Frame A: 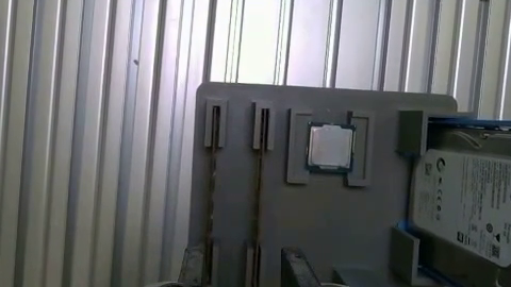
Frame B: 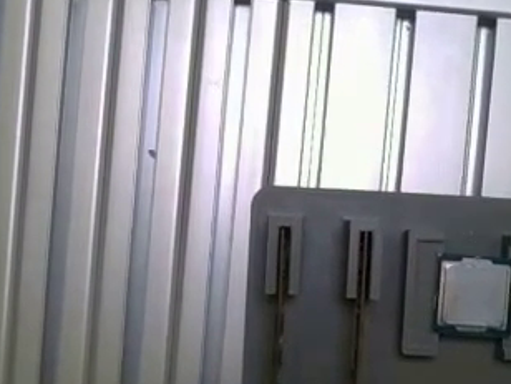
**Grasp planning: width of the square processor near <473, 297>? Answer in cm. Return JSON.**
{"result_cm": 3.3}

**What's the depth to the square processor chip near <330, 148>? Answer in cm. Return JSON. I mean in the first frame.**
{"result_cm": 31.8}

